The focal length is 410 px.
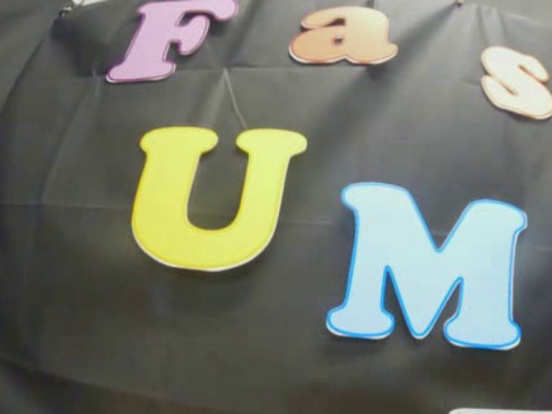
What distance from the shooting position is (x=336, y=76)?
574 mm

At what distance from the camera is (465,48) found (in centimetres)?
57.9

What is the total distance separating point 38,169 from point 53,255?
6.72 inches

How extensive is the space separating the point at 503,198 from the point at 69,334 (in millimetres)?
653

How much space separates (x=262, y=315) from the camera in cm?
49.3

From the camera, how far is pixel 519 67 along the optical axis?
1.833ft

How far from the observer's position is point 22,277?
545 millimetres

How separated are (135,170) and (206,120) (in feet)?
0.42

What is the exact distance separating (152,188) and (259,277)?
0.20 metres

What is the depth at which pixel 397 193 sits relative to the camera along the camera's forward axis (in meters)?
0.51

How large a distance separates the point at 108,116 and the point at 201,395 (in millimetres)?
496

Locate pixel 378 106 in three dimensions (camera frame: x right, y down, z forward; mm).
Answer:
(138, -168, 552)

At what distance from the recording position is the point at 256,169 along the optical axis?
1.784ft

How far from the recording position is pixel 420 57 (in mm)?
575

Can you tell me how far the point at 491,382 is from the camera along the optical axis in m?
0.43

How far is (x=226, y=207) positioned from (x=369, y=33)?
389 mm

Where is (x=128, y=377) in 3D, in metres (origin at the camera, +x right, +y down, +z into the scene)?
(-0.212, 0.252, 0.490)

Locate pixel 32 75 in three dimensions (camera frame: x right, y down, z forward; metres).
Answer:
(-0.479, -0.330, 0.668)
